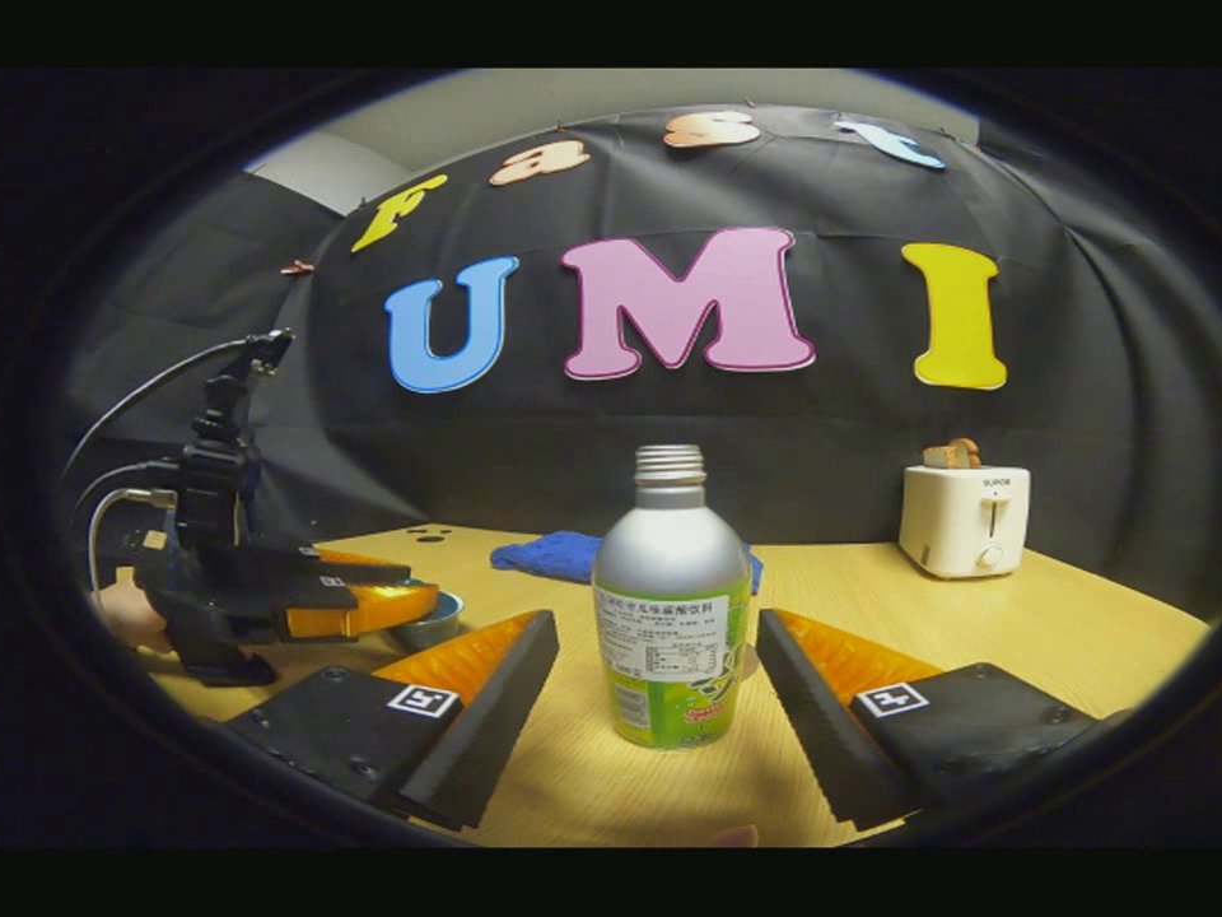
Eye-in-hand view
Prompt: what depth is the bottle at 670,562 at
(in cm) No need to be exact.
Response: 14 cm

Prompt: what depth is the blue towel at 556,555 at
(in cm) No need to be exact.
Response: 48 cm

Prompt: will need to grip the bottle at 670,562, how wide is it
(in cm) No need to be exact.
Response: 6 cm

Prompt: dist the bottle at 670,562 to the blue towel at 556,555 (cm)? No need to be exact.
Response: 37 cm

